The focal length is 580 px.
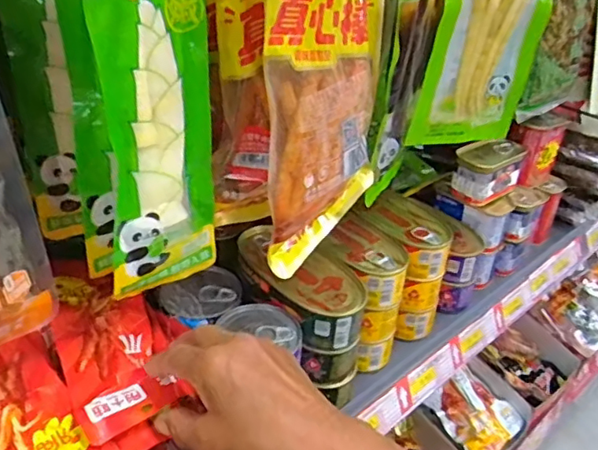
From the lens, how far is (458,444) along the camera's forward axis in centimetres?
90.0

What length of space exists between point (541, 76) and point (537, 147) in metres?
0.10

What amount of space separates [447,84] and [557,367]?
2.535 feet

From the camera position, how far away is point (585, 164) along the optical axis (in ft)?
2.67

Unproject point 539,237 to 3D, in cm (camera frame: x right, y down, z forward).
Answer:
(34.6, 1.8, 81.5)

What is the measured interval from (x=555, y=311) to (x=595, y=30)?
0.60m

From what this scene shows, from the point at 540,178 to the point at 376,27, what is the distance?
0.42m

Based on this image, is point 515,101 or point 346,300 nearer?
point 346,300

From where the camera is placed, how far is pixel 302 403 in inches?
13.34

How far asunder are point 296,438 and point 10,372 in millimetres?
230

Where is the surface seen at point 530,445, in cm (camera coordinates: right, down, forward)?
(41.2, 38.9, 102.7)

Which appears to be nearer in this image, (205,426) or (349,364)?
(205,426)

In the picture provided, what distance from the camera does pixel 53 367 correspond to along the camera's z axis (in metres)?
0.43

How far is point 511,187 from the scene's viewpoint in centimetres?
71.0

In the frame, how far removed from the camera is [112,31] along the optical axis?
1.032ft

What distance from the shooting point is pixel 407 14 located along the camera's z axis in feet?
1.58

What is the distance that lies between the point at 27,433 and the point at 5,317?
3.60 inches

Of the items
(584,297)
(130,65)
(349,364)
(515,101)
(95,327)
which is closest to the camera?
(130,65)

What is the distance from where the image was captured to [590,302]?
111.0 cm

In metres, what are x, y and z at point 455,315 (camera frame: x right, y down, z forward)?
(0.186, 0.106, 0.680)

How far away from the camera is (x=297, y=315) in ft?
1.63

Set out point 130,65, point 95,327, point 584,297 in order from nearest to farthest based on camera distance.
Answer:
point 130,65 < point 95,327 < point 584,297

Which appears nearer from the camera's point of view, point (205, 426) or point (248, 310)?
point (205, 426)
